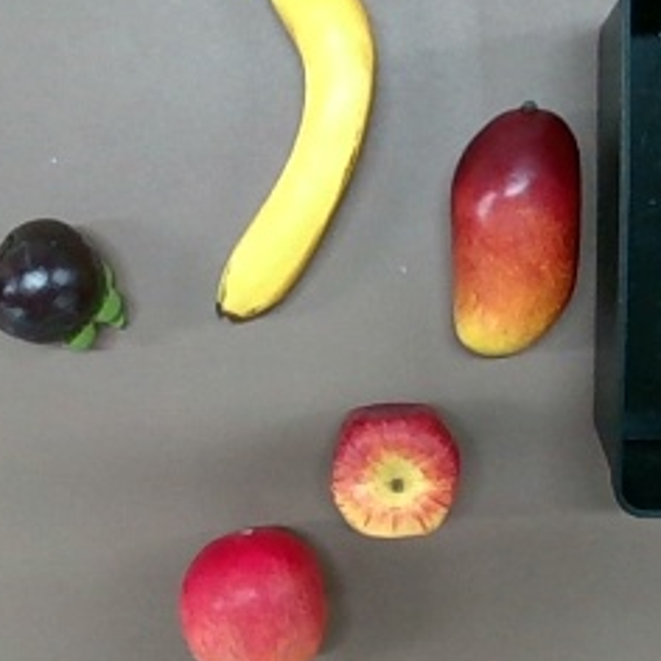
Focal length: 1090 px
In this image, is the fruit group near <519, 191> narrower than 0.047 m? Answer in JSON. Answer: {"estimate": false}
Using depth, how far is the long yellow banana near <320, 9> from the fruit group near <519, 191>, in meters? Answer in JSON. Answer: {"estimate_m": 0.130}
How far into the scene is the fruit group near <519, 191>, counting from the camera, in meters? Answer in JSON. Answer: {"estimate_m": 0.506}
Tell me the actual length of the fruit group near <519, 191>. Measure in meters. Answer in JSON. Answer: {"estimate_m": 0.116}
